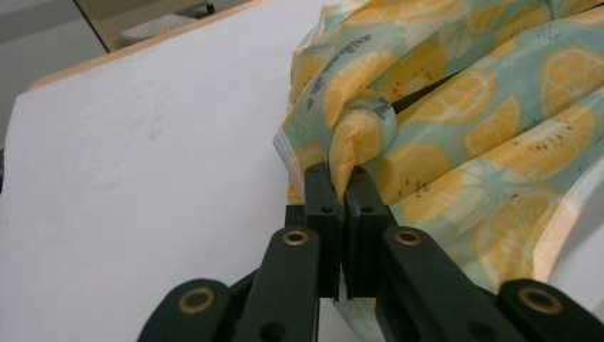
| the spot at x=14, y=83/the spot at x=134, y=275 farther from lens | the spot at x=14, y=83 |
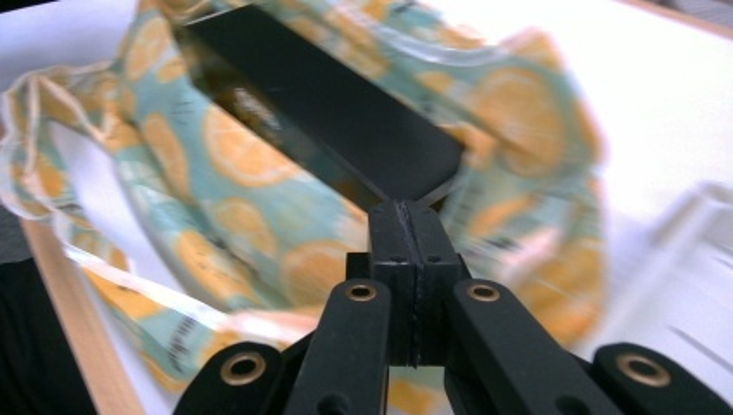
| the spot at x=296, y=151/the spot at x=502, y=377 farther from lens | the spot at x=296, y=151 |
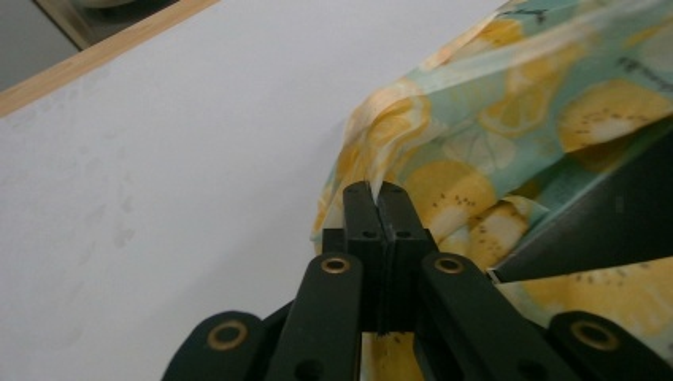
| the spot at x=178, y=329/the spot at x=334, y=337 farther from lens | the spot at x=178, y=329 |
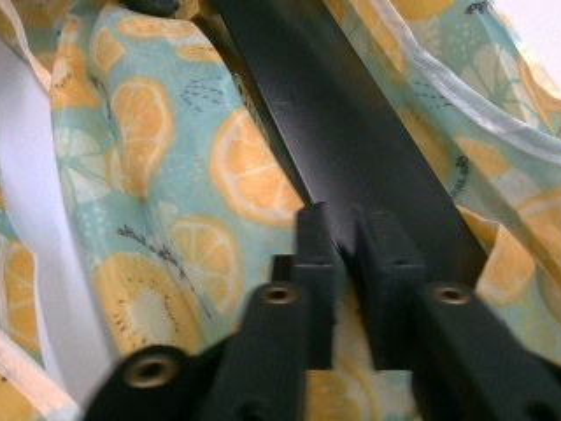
| the spot at x=276, y=216/the spot at x=384, y=128 farther from lens | the spot at x=384, y=128 |
